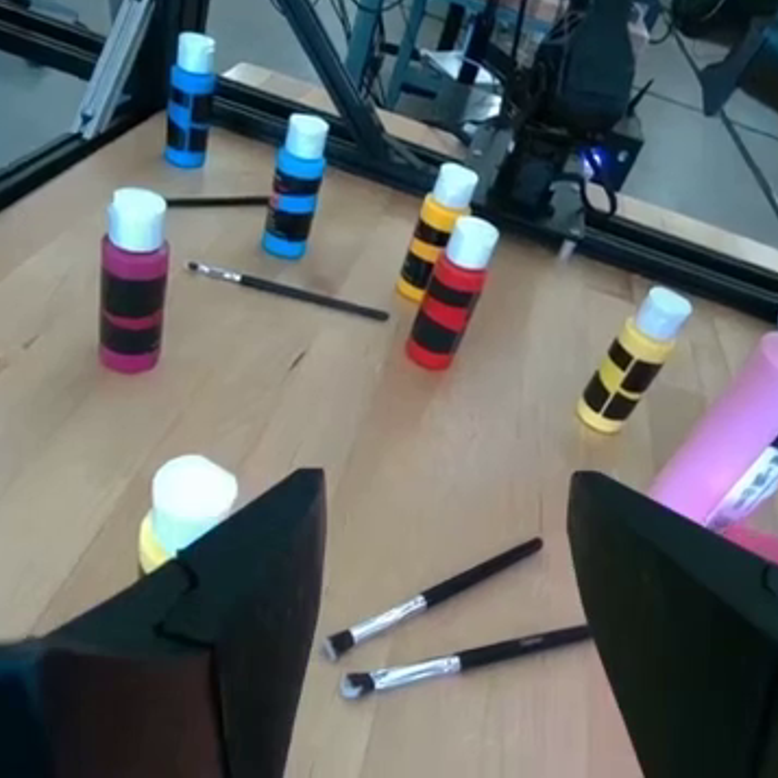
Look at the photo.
The off-center distance of the pink black-banded bottle at <134, 245> from the gripper centerline is 13.7cm left.
The pink black-banded bottle at <134, 245> lies ahead of the gripper tips, along the gripper axis, by 25.5cm.
From the end effector fingertips to the yellow bottle at <641, 345> it is 35.1cm.
